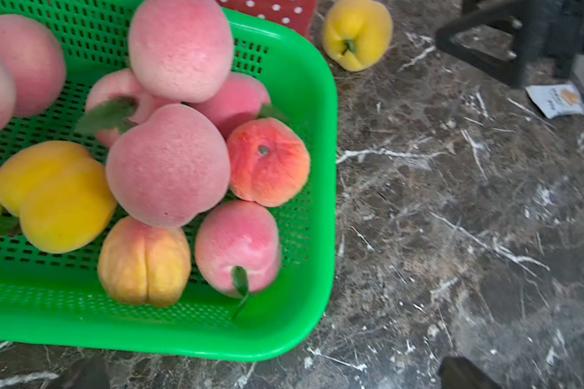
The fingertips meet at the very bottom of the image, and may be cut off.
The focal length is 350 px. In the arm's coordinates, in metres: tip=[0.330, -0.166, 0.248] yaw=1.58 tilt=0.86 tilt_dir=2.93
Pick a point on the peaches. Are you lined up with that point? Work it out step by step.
Peaches: pixel (167, 169)
Going straight down, the gripper lands at: (216, 342)
Offset right in the picture ≈ -0.039 m
Offset up in the picture ≈ 0.094 m
Picture right, in the arm's axes = (cos(yaw), sin(yaw)) = (cos(1.58), sin(1.58)) = (-0.009, 1.000)
Picture up, in the arm's axes = (-sin(yaw), cos(yaw)) = (-1.000, -0.009)
Move = offset right × picture right + offset up × picture up = -0.039 × (-0.009, 1.000) + 0.094 × (-1.000, -0.009) = (-0.094, -0.040) m
New position = tip + move = (0.330, -0.166) + (-0.094, -0.040) = (0.236, -0.206) m
Distance to move = √((-0.094)² + (-0.040)²) = 0.102 m
Lined up (within 0.02 m)? 0.102 ≥ 0.02, so no
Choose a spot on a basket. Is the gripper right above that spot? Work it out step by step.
Basket: pixel (49, 313)
Going straight down, the gripper lands at: (216, 342)
Offset right in the picture ≈ -0.104 m
Offset up in the picture ≈ 0.017 m
Picture right, in the arm's axes = (cos(yaw), sin(yaw)) = (cos(1.58), sin(1.58)) = (-0.009, 1.000)
Picture up, in the arm's axes = (-sin(yaw), cos(yaw)) = (-1.000, -0.009)
Move = offset right × picture right + offset up × picture up = -0.104 × (-0.009, 1.000) + 0.017 × (-1.000, -0.009) = (-0.016, -0.104) m
New position = tip + move = (0.330, -0.166) + (-0.016, -0.104) = (0.314, -0.270) m
Distance to move = √((-0.016)² + (-0.104)²) = 0.105 m
Lined up (within 0.02 m)? 0.105 ≥ 0.02, so no
